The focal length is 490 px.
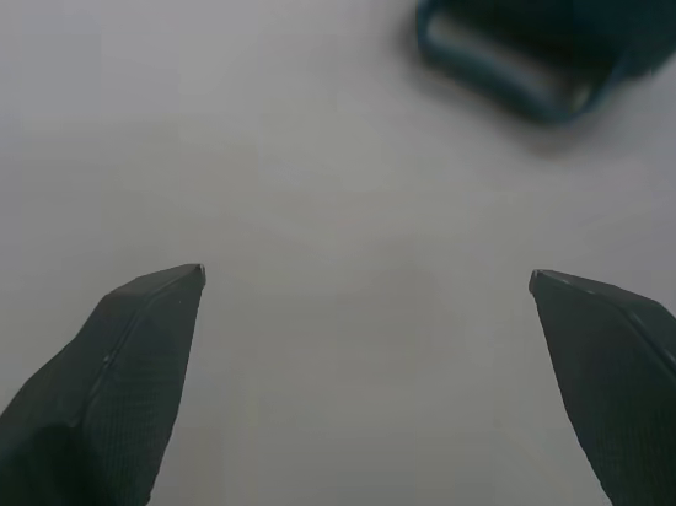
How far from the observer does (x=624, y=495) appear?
0.070m

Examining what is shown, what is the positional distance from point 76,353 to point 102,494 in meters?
0.018

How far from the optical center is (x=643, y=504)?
2.61 inches

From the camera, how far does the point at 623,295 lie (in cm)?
7.6

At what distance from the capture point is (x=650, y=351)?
65 millimetres

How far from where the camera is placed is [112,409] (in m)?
0.061

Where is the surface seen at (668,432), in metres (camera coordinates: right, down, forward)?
(0.042, 0.023, 0.062)

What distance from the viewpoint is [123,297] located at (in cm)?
7.4

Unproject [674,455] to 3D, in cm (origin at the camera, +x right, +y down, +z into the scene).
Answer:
(4.3, 2.6, 6.1)

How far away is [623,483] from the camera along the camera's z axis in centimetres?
7.0

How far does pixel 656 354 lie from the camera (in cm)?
6.5

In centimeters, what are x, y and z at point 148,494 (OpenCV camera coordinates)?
(-2.8, 3.6, 7.2)

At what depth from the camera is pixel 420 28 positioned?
191 millimetres
